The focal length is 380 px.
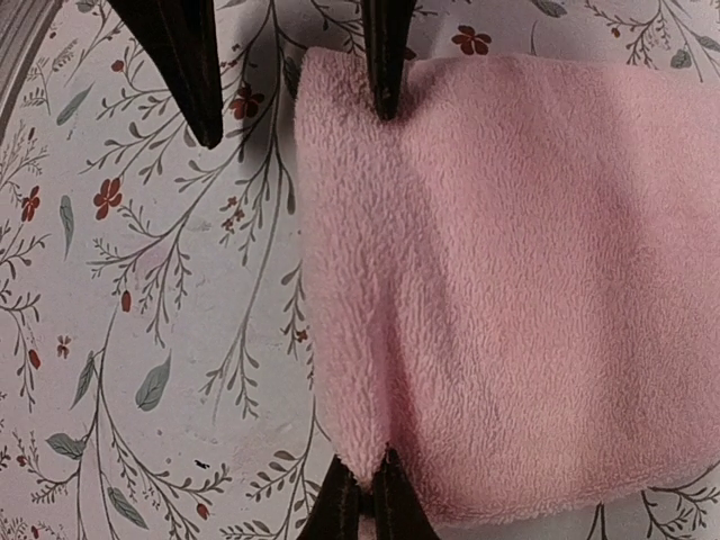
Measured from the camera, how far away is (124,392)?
12.6 centimetres

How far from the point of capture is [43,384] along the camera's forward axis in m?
0.13

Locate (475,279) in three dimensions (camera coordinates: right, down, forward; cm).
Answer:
(3.1, 0.3, 10.3)

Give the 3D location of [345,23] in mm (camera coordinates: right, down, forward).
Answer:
(-7, -105, 142)

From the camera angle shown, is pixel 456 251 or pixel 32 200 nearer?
pixel 456 251

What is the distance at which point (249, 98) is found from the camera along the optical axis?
14.0 cm

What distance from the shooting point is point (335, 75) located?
0.12 m

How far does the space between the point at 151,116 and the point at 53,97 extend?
9.3 cm

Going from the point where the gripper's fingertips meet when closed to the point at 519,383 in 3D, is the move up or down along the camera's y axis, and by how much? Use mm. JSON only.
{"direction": "up", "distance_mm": 20}

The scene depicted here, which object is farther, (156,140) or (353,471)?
(156,140)

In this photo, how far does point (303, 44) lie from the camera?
142 mm

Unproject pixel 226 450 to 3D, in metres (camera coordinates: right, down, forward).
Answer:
(-0.048, 0.065, 0.119)

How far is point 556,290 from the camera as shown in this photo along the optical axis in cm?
10.1

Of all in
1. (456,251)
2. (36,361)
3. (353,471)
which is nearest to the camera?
(353,471)

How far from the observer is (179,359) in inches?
4.96

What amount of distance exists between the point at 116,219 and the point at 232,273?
0.206 feet

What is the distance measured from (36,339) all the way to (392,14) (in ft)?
0.65

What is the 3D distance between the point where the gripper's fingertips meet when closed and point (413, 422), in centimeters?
1.7

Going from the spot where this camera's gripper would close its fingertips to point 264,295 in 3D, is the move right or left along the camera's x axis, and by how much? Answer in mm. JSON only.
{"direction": "left", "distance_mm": 34}

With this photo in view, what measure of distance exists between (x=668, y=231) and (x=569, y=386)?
6.3 centimetres

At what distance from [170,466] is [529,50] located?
22.0 centimetres

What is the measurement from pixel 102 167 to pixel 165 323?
0.268 ft

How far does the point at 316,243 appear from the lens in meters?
0.10

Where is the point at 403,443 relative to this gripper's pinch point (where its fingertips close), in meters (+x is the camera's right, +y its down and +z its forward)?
(0.010, -0.006, 0.000)

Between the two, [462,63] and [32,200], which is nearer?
[462,63]

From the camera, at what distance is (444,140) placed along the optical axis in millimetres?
112

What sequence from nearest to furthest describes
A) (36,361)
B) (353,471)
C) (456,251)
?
(353,471) < (456,251) < (36,361)
